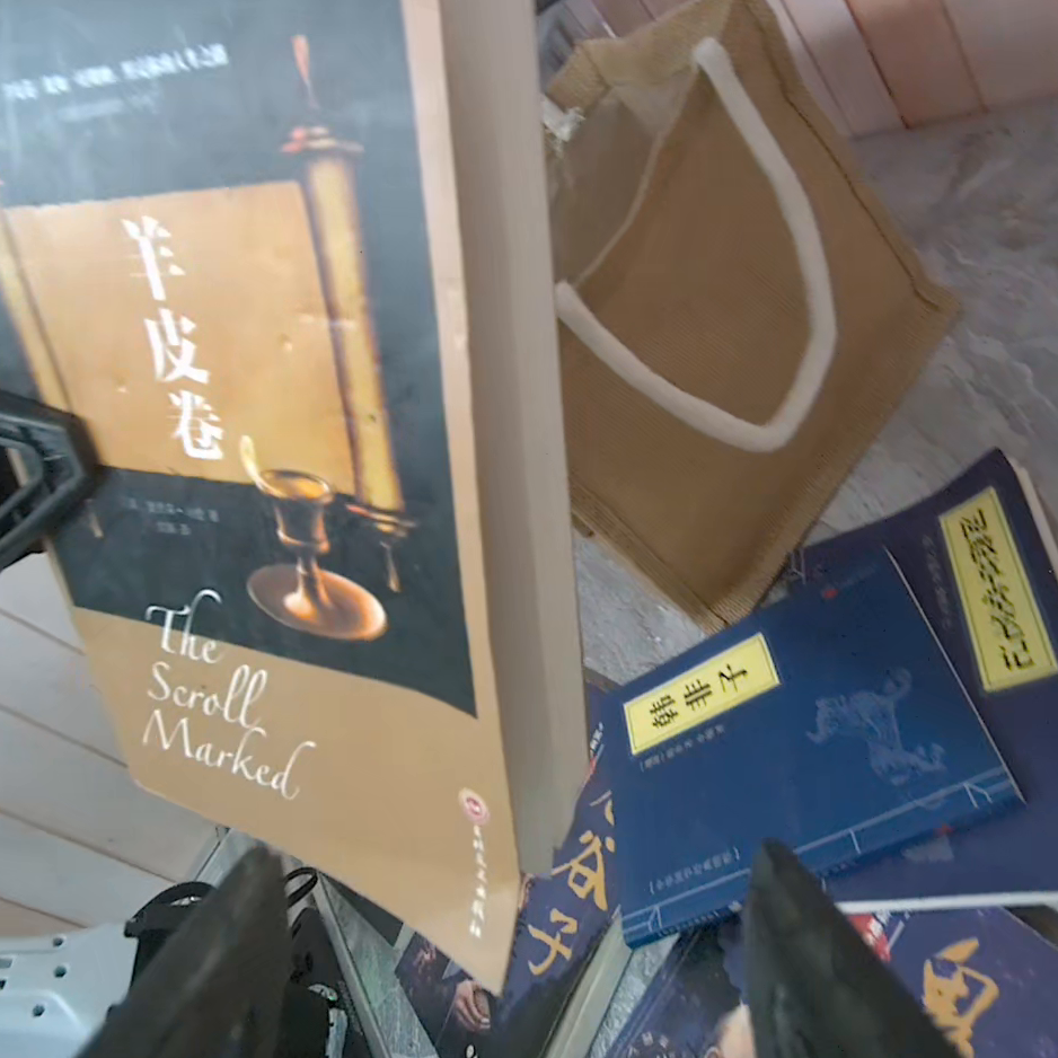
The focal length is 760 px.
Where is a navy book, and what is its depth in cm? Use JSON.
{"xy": [807, 732], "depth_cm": 36.8}
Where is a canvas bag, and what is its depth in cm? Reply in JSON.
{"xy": [755, 314], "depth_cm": 41.4}
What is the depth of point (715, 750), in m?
0.398
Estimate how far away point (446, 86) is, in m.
0.116
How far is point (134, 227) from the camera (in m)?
0.150
